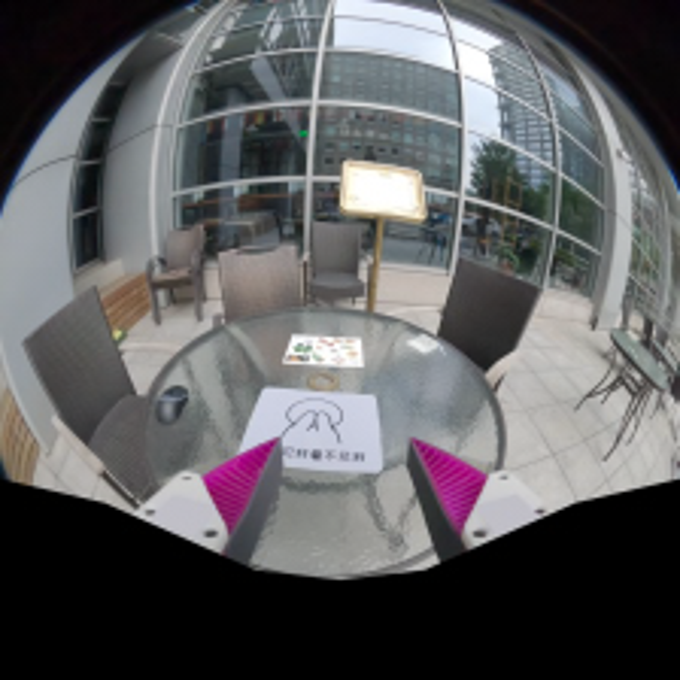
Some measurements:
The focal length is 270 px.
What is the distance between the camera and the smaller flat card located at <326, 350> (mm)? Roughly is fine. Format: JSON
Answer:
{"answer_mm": 765}
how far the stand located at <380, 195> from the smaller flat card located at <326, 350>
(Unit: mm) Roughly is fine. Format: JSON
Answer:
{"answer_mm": 864}
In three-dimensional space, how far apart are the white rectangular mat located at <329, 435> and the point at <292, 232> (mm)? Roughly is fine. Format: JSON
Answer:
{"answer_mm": 2904}
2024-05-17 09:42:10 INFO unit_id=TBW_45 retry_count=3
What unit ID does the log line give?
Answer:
TBW_45
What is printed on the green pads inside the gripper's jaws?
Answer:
The pads are magenta, not green, and no print is visible on them.
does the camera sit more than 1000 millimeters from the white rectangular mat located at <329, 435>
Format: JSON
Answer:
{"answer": false}
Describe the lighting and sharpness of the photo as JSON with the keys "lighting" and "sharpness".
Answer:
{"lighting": "daylight", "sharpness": "slightly soft"}
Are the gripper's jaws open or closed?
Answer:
Open
